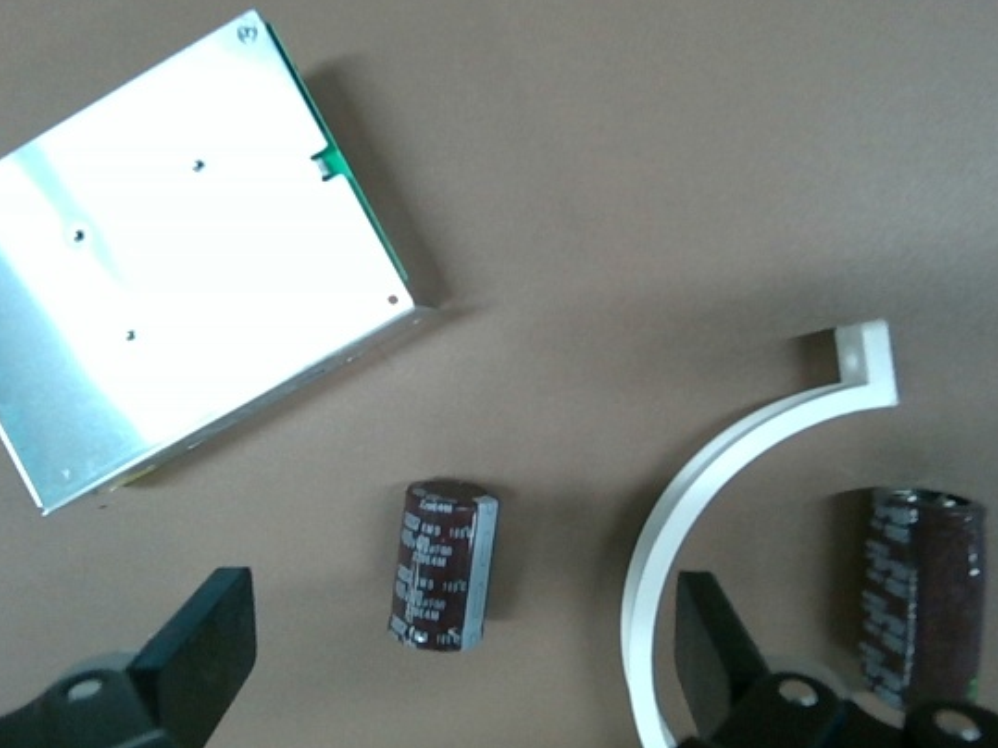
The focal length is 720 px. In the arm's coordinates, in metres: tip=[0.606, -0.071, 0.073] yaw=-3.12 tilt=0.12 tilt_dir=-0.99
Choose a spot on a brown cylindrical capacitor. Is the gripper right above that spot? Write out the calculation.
Brown cylindrical capacitor: at (449, 523)
Going straight down, the gripper lands at: (488, 543)
Offset right in the picture ~ -0.012 m
Offset up in the picture ~ 0.007 m
Picture right, in the arm's axes = (cos(yaw), sin(yaw)) = (cos(-3.12), sin(-3.12)) = (-1.000, -0.022)
Picture up, in the arm's axes = (-sin(yaw), cos(yaw)) = (0.022, -1.000)
Move = offset right * picture right + offset up * picture up = -0.012 * (-1.000, -0.022) + 0.007 * (0.022, -1.000) = (0.012, -0.007) m
Target = tip + move = (0.606, -0.071) + (0.012, -0.007) = (0.618, -0.078) m
Length of the move = sqrt(0.012**2 + (-0.007)**2) = 0.014 m
Lined up (within 0.02 m)? 0.014 < 0.02, so yes
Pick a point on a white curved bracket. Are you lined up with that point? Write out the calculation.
White curved bracket: at (867, 386)
Going straight down, the gripper lands at: (488, 543)
Offset right in the picture ~ 0.111 m
Offset up in the picture ~ 0.047 m
Picture right, in the arm's axes = (cos(yaw), sin(yaw)) = (cos(-3.12), sin(-3.12)) = (-1.000, -0.022)
Picture up, in the arm's axes = (-sin(yaw), cos(yaw)) = (0.022, -1.000)
Move = offset right * picture right + offset up * picture up = 0.111 * (-1.000, -0.022) + 0.047 * (0.022, -1.000) = (-0.110, -0.049) m
Target = tip + move = (0.606, -0.071) + (-0.110, -0.049) = (0.496, -0.120) m
Length of the move = sqrt((-0.110)**2 + (-0.049)**2) = 0.120 m
Lined up (within 0.02 m)? 0.120 >= 0.02, so no
